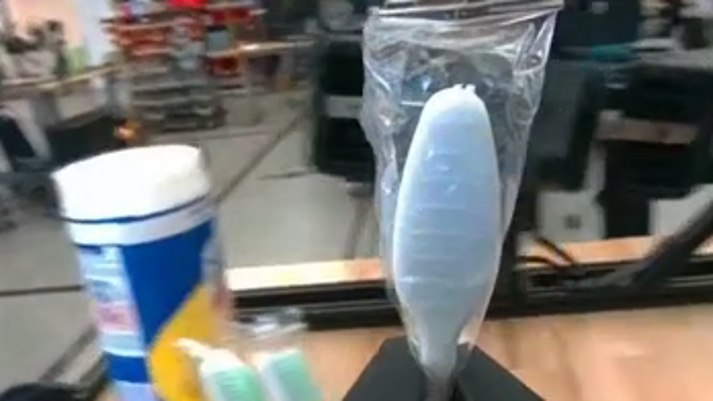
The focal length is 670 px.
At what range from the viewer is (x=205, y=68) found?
4717 millimetres

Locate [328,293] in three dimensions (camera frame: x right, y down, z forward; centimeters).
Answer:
(-2.9, 9.9, 69.7)

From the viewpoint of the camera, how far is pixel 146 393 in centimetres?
52.0

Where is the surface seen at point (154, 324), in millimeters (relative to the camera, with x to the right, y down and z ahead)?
(-155, 95, 505)

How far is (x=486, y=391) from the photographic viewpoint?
0.083 meters

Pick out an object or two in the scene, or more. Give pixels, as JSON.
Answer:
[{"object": "wrapped toothbrush", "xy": [441, 226]}]

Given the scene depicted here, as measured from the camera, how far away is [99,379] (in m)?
0.591

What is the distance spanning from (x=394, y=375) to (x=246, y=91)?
15.629ft

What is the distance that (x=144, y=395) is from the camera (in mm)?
522

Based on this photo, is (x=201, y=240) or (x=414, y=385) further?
(x=201, y=240)

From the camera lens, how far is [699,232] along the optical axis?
2.012ft

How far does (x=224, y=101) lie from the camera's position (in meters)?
4.735

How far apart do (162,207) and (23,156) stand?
408.7 centimetres

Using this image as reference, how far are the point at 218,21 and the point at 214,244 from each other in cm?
440.4

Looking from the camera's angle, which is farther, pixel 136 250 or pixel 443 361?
pixel 136 250

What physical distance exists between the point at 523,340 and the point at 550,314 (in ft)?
0.175

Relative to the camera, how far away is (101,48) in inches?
186.09

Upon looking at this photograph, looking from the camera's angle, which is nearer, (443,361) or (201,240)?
(443,361)
